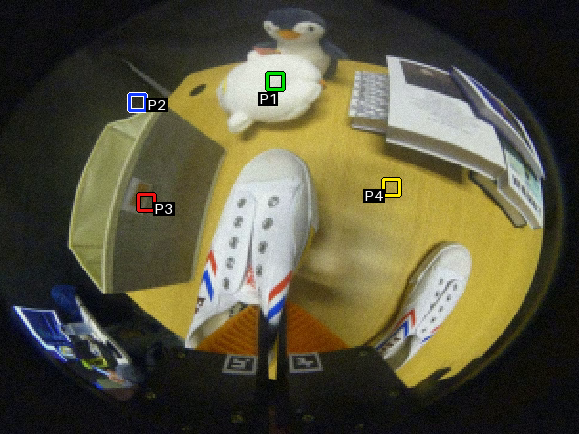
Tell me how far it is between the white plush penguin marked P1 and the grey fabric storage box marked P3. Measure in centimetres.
24.5 cm
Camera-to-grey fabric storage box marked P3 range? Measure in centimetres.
18.0 cm
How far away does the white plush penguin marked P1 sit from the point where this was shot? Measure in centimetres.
21.2 cm
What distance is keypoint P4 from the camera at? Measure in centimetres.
25.0 cm
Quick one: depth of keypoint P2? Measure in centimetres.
54.9 cm
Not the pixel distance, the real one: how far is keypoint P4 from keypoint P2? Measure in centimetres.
105.4 cm
